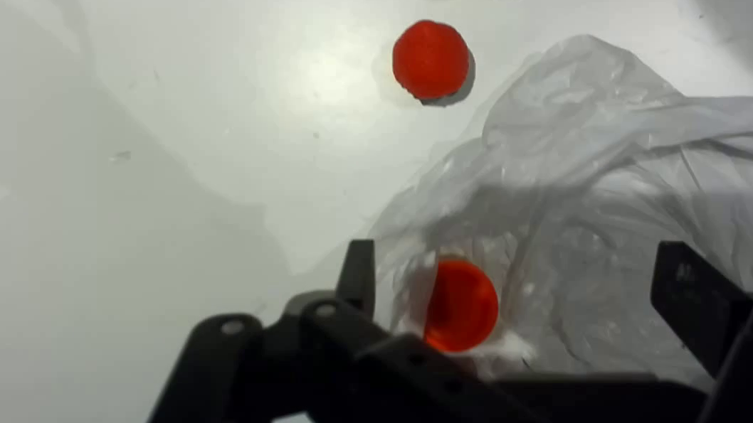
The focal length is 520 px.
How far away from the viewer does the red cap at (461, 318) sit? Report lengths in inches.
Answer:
Roughly 11.4 inches.
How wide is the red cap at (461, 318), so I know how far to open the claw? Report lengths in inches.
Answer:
That'd be about 1.5 inches.
